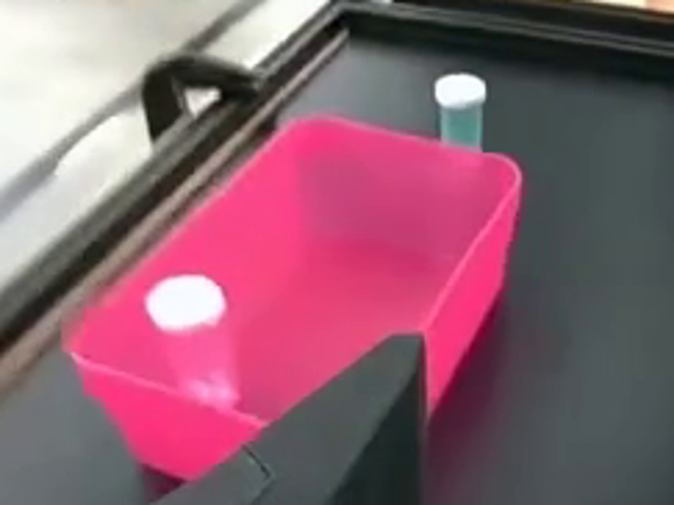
- Report the depth value at the point at [622, 228]. (in millimetres) Use a full sentence.
- The camera depth at the point at [622, 228] is 481 mm.
- Could you estimate how much farther the red bin @ [300, 289] is from the camera than the point at [281, 489] (millimetres)? Use a full sentence.
- The depth gap between the point at [281, 489] and the farther red bin @ [300, 289] is 398 mm.
- Depth to the point at [447, 45], please. (in millimetres) Use a full sentence.
- The camera is separated from the point at [447, 45] by 660 mm.
- How far back from the lens is the point at [508, 76] (millimetres)? Use a full sentence.
- The point at [508, 76] sits 620 mm from the camera.
- What is the distance between the camera and the point at [156, 23] (millimetres)? Use a full sentence.
- By my estimate, the point at [156, 23] is 2636 mm from the camera.
- Seen from the camera, which is farther off, the point at [495, 328] or the point at [206, 120]? Use a full sentence.
- Depth comparison of the point at [495, 328] and the point at [206, 120]: the farther is the point at [206, 120].
